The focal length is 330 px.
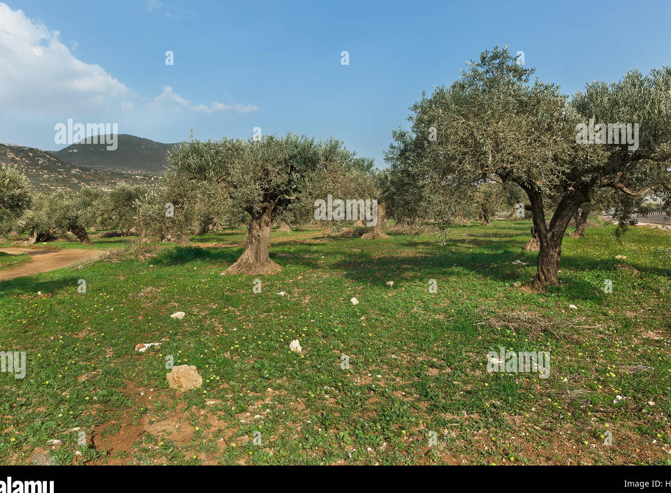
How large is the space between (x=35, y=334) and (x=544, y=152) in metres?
19.8

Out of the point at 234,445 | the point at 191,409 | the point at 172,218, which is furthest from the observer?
the point at 172,218

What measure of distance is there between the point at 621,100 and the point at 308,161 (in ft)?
51.9

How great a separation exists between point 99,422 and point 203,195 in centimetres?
1361

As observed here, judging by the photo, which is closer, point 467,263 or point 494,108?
point 494,108

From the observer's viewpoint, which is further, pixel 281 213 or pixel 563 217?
pixel 281 213

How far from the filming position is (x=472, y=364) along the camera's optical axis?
30.7 ft

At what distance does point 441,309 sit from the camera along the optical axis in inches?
548

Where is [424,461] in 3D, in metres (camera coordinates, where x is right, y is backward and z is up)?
(1.55, -5.82, -3.72)

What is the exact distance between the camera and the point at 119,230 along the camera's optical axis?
6215 centimetres

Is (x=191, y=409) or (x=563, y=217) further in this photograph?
(x=563, y=217)

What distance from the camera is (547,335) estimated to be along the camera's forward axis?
10.8m

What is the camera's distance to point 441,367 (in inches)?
366

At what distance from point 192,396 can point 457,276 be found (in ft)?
50.6

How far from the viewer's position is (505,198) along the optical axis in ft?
163

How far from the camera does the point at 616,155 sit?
1361 centimetres

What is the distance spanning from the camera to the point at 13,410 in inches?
303

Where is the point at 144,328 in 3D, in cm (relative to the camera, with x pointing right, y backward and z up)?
(-710, -1266, -305)

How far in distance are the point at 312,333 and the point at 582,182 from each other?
14182 millimetres

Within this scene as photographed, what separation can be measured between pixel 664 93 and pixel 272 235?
165ft

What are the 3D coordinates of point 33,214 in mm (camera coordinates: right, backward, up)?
(-39371, -44498, 4276)

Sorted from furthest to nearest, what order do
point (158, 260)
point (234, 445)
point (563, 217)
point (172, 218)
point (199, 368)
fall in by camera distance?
point (158, 260), point (172, 218), point (563, 217), point (199, 368), point (234, 445)

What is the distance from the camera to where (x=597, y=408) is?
710 centimetres
